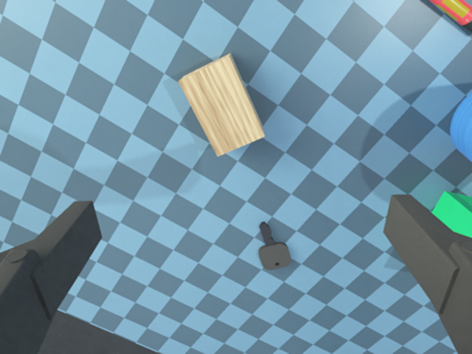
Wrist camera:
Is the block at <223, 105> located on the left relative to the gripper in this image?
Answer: yes
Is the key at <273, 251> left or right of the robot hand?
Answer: right
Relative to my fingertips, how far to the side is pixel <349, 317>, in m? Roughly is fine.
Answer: right: 0.11
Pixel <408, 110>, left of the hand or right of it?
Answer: right
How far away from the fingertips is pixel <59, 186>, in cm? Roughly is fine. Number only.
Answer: 21
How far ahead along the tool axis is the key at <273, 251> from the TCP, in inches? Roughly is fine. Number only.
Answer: 5
